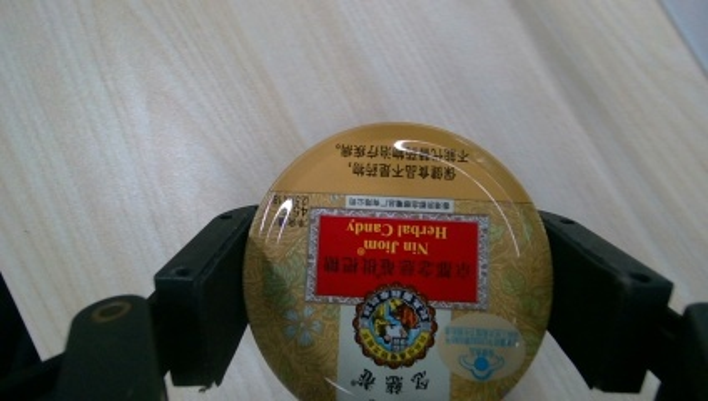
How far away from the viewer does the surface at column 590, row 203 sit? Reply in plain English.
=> The range from the camera to the surface at column 590, row 203 is 0.120m.
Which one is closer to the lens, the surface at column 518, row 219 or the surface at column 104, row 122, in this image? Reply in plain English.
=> Between the surface at column 518, row 219 and the surface at column 104, row 122, the one closer to the camera is the surface at column 518, row 219.
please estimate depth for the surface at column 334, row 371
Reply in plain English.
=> The camera depth at the surface at column 334, row 371 is 0.068m.
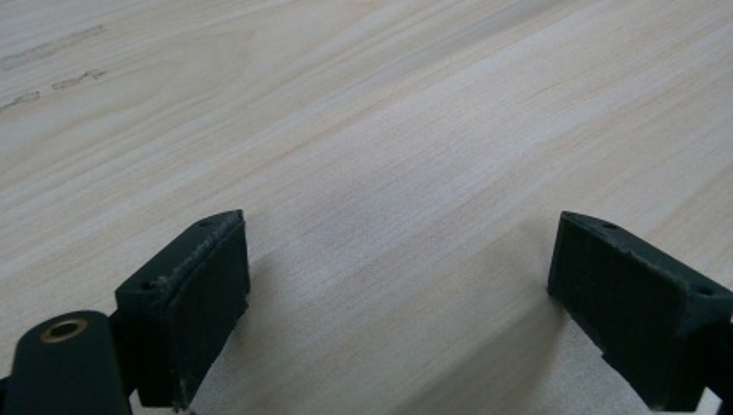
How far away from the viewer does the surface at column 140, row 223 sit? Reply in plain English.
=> The range from the camera to the surface at column 140, row 223 is 0.119m.
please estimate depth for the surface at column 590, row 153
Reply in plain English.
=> The camera depth at the surface at column 590, row 153 is 0.134m.
